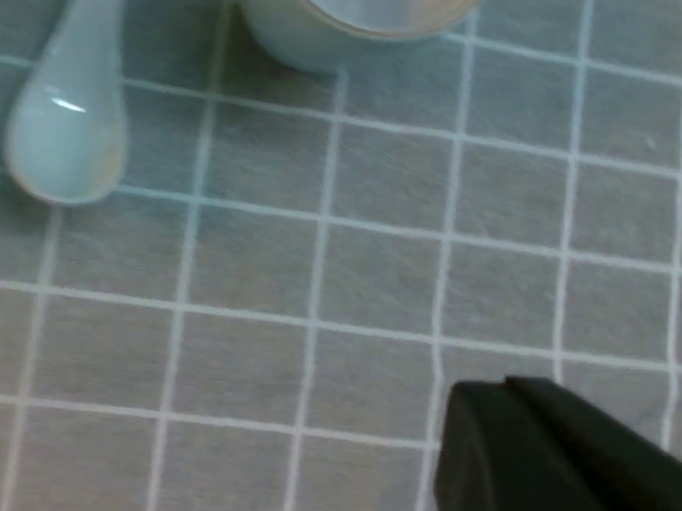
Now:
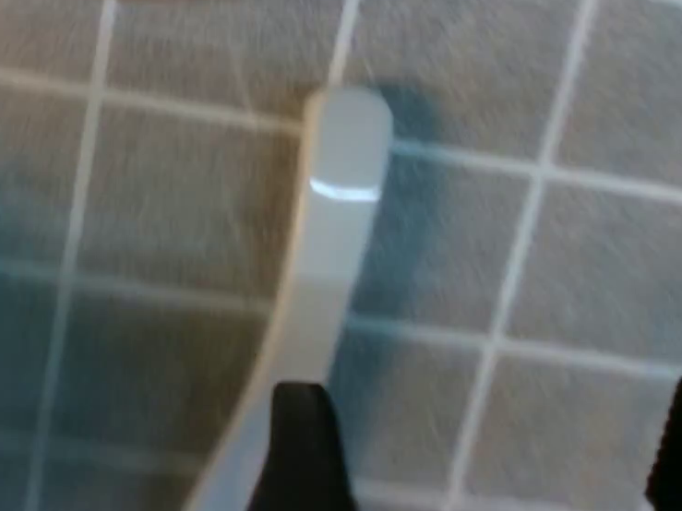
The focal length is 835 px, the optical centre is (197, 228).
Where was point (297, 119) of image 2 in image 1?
out of view
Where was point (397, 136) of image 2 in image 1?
out of view
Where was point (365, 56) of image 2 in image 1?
out of view
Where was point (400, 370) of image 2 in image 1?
[162, 13]
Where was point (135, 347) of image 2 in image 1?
out of view
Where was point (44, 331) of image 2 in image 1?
out of view
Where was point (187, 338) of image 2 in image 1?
out of view
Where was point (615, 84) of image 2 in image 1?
out of view
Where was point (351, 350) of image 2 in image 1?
out of view
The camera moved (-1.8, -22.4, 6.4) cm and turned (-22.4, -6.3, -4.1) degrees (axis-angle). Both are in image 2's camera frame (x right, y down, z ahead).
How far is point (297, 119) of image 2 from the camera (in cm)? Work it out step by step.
Match in image 1: out of view, so can't triangulate
Depth by eye: about 17.5 cm
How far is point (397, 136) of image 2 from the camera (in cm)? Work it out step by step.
Match in image 1: out of view, so can't triangulate
Depth by eye: about 17.8 cm
